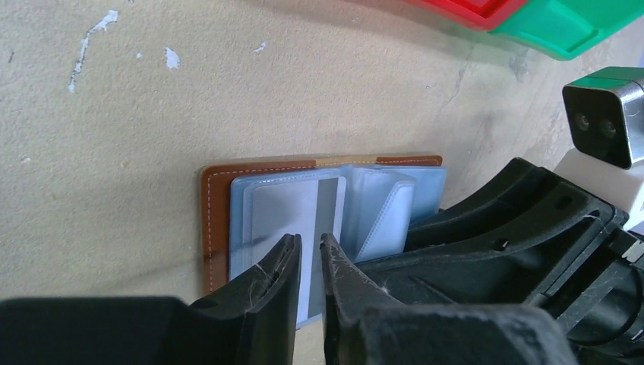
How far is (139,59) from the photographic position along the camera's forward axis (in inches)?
4.53

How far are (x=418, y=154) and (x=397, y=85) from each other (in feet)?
0.175

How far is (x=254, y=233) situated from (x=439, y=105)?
15.1cm

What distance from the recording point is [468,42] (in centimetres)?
22.2

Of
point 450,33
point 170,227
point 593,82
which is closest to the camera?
point 170,227

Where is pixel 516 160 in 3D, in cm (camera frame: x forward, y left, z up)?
(19.1, -11.2, 1.5)

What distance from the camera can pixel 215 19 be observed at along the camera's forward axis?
12.6 cm

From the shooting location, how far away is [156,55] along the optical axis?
11.8 centimetres

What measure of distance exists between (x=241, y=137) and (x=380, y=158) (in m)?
0.088

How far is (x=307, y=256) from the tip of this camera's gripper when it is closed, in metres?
0.034

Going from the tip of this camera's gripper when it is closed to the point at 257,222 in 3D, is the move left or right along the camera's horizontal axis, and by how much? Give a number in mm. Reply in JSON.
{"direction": "left", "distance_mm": 25}

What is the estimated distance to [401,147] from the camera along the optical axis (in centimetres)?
21.2

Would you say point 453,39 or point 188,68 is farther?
point 453,39

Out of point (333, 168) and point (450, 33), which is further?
point (450, 33)

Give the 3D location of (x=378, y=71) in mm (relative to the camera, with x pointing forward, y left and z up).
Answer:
(182, -29, 64)

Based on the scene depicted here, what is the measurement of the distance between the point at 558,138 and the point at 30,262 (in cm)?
45.0

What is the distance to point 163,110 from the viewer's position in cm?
12.4

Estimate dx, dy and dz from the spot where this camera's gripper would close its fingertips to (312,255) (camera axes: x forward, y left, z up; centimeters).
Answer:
(3.2, 0.0, -1.3)

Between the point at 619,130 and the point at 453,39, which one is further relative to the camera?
the point at 453,39

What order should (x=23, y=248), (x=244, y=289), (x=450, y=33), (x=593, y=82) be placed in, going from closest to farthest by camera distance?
(x=244, y=289)
(x=23, y=248)
(x=593, y=82)
(x=450, y=33)

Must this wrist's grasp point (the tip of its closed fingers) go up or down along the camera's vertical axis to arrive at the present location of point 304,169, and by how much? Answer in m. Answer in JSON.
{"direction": "up", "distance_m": 0.033}

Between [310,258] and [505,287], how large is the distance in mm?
102

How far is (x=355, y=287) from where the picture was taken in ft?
0.273

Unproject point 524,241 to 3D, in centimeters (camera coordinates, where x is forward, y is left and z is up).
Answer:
(14.8, -9.0, -2.5)

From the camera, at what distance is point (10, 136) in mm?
101

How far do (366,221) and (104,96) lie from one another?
0.126 metres

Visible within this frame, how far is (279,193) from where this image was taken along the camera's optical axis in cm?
15.7
